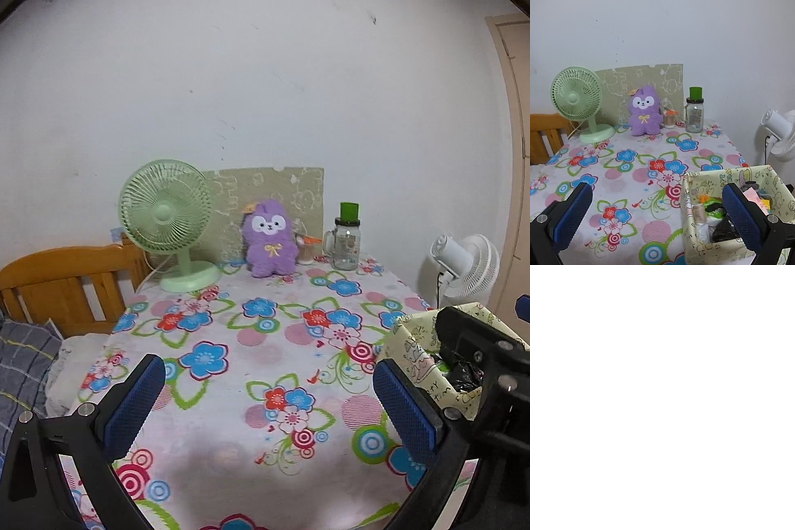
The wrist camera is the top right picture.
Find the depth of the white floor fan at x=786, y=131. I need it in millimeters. 619 millimeters
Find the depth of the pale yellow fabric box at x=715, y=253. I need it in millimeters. 152 millimeters
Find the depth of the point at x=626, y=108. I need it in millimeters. 776 millimeters
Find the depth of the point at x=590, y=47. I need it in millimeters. 638 millimeters
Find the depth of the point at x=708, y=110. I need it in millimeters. 784 millimeters
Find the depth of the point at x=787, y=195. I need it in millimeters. 209 millimeters
